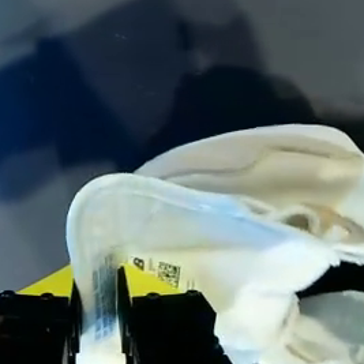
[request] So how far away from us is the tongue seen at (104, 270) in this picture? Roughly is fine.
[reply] Around 0.11 meters.
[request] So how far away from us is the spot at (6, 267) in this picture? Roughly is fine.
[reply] Around 0.21 meters.
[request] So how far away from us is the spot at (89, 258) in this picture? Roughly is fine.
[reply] Around 0.11 meters.
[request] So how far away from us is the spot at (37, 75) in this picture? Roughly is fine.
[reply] Around 0.17 meters.
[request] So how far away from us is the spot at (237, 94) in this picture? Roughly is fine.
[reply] Around 0.16 meters.
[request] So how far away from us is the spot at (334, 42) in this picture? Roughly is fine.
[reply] Around 0.15 meters.
